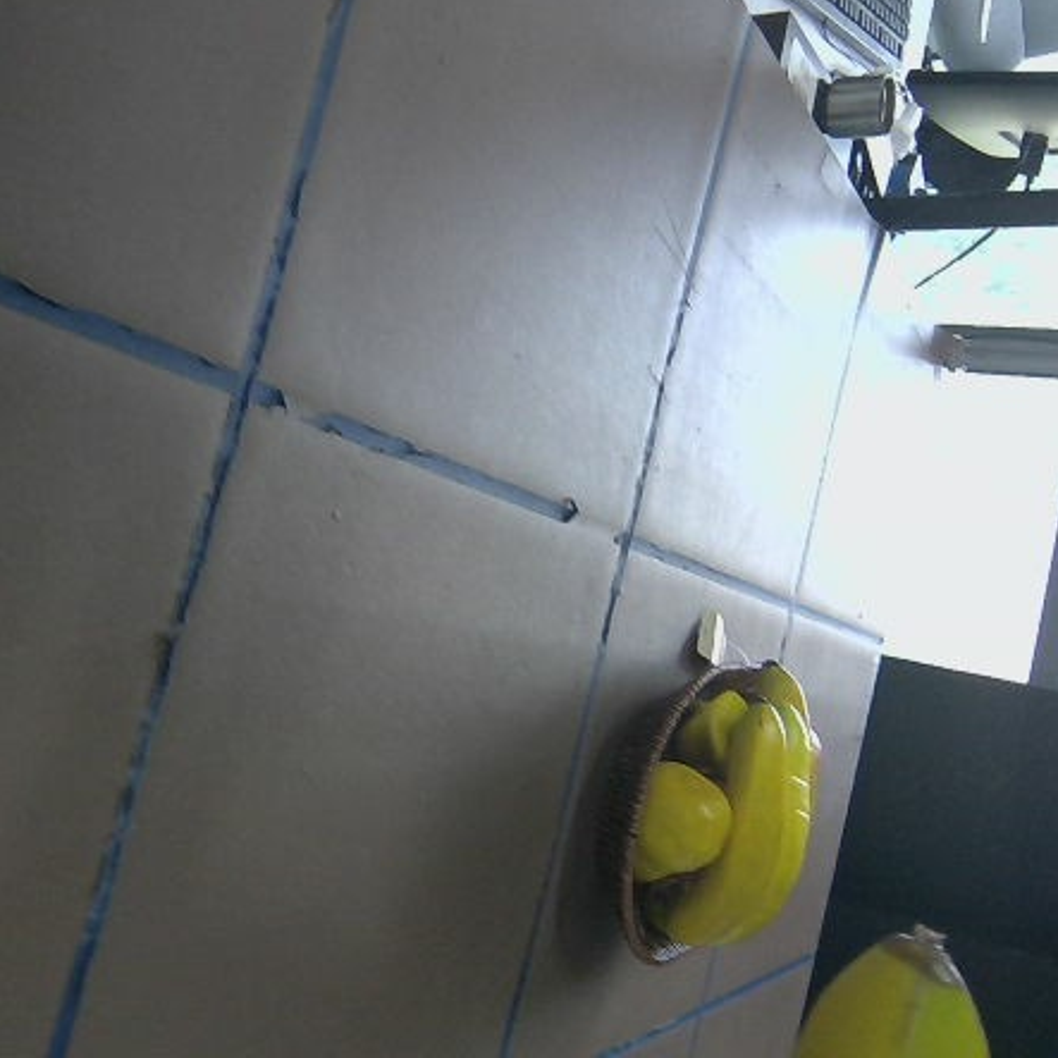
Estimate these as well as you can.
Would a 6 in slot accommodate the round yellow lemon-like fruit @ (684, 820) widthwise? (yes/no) Yes.
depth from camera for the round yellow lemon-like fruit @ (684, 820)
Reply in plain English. Measured from the camera, the round yellow lemon-like fruit @ (684, 820) is 29.5 in away.
